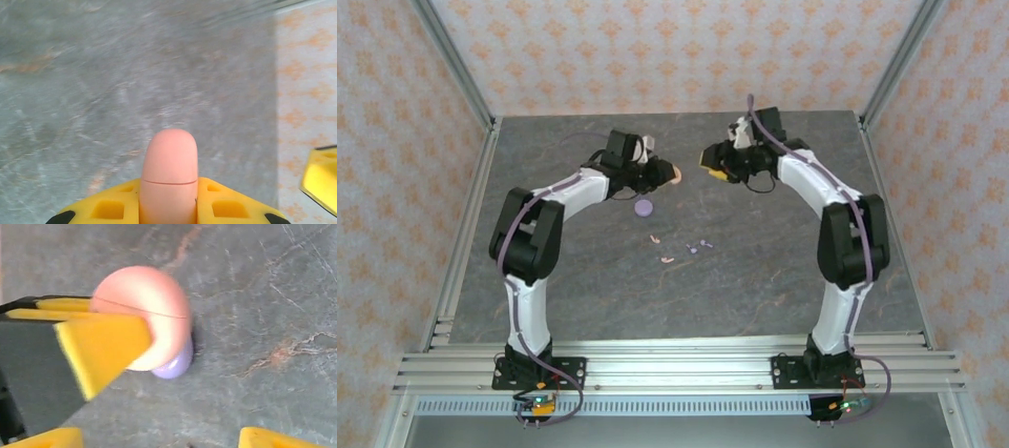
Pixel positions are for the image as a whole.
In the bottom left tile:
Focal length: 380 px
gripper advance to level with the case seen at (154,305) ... 7.9 cm.
